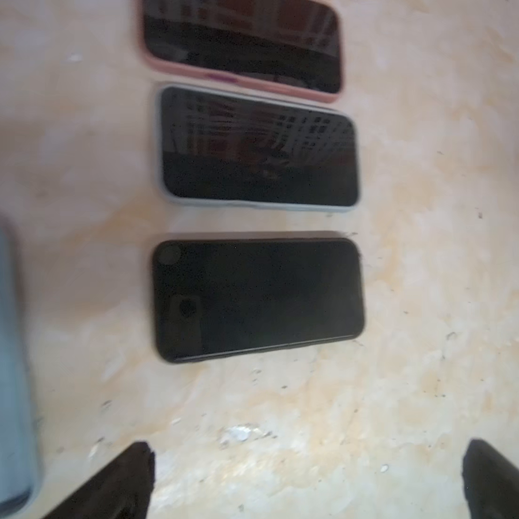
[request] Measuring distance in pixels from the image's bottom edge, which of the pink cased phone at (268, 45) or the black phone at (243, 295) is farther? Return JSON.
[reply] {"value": "the pink cased phone"}
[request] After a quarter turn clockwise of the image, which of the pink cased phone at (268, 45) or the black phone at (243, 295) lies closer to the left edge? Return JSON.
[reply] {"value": "the black phone"}
